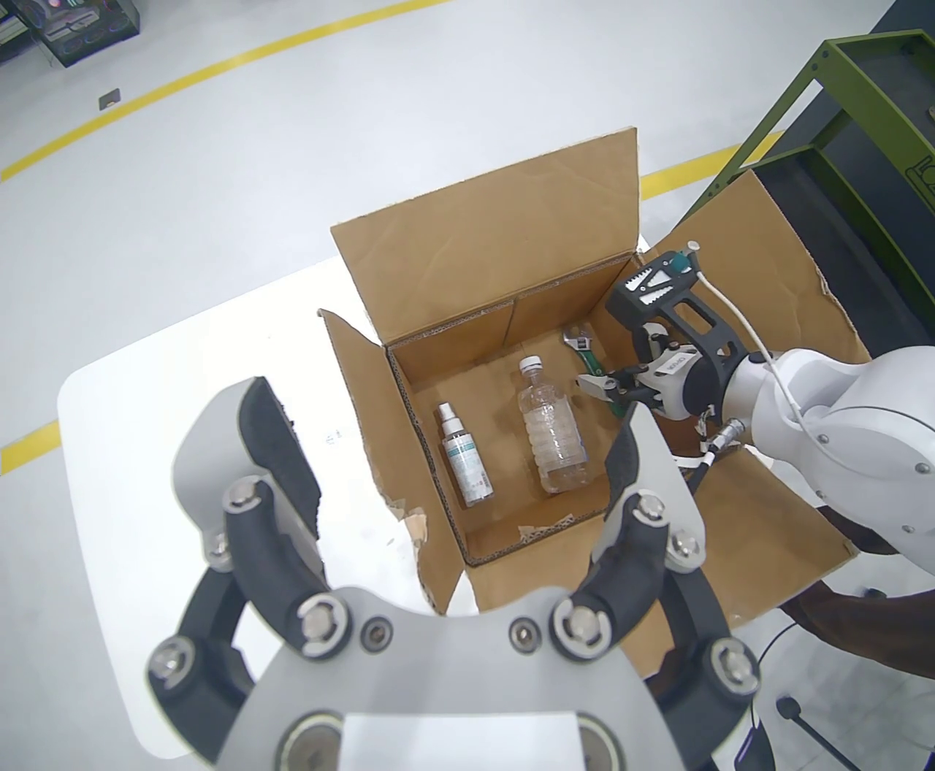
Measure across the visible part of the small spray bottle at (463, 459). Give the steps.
True size ≈ 14.0 cm
Edge pixels: (442, 403), (480, 501)
Size in pixels = √((480 − 442)² + (501 − 403)²) = 105 px
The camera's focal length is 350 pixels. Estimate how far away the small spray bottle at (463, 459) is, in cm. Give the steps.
Depth = focal length × true size ÷ size in pixels = 350 × 14.0 ÷ 105 = 46.7 cm
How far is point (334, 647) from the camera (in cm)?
5.5
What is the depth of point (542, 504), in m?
0.46
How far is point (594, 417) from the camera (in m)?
0.50
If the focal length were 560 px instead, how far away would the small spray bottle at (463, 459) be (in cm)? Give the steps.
Depth = focal length × true size ÷ size in pixels = 560 × 14.0 ÷ 105 = 74.7 cm
